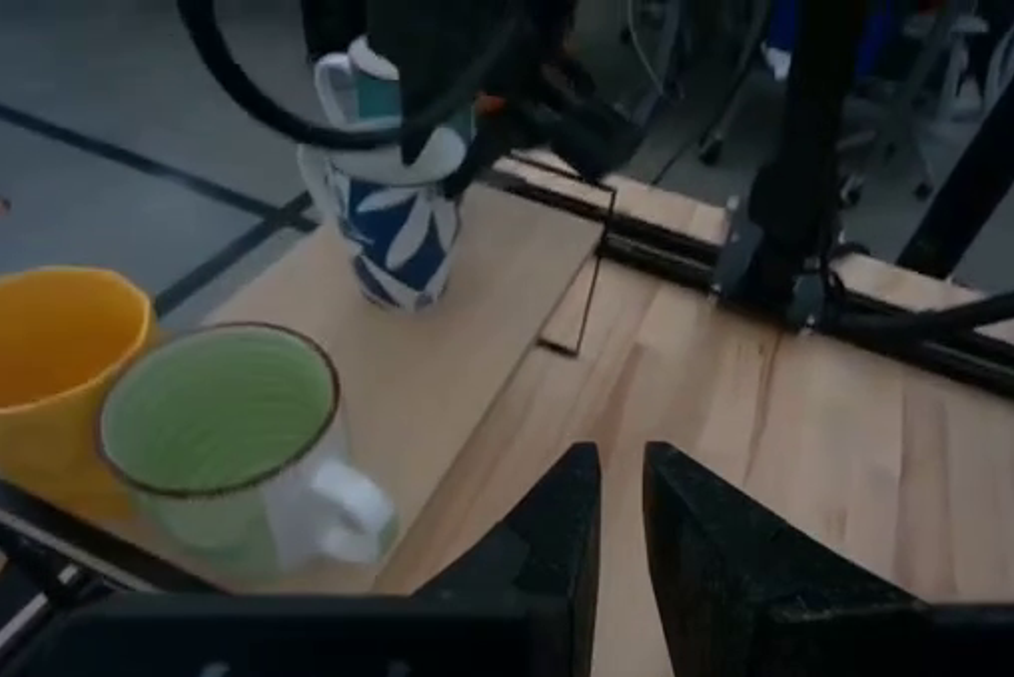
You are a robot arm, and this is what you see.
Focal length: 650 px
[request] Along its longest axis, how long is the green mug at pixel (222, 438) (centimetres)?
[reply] In the real world, the longest dimension of the green mug at pixel (222, 438) is about 10.9 cm.
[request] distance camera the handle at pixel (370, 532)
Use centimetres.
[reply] From where the picture was taken, the handle at pixel (370, 532) is about 25.9 cm away.
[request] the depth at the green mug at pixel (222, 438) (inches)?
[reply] The distance from the camera to the green mug at pixel (222, 438) is 11.3 in.
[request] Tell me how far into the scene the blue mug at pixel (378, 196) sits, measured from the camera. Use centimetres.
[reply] The depth of the blue mug at pixel (378, 196) is 37.2 cm.
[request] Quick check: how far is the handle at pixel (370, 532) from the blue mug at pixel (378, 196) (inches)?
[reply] The distance of the handle at pixel (370, 532) from the blue mug at pixel (378, 196) is about 7.9 in.
